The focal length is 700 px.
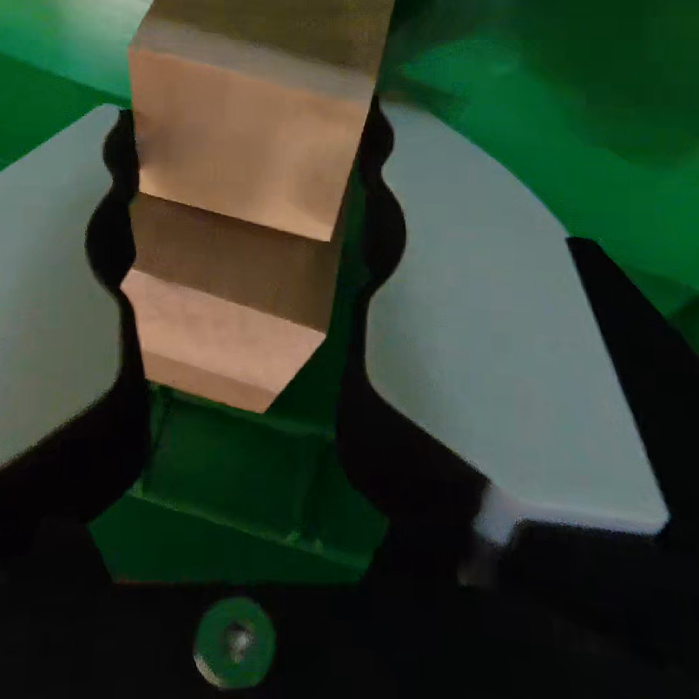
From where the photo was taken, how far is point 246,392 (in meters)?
0.177

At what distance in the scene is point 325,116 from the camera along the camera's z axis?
105 millimetres

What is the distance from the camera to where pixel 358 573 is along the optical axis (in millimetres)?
196

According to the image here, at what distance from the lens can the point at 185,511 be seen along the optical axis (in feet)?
0.599

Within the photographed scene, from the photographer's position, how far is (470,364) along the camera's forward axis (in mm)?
81

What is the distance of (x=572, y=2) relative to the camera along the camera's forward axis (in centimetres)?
13.0

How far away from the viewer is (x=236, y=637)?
59 mm

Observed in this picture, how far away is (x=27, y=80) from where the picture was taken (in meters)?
0.160
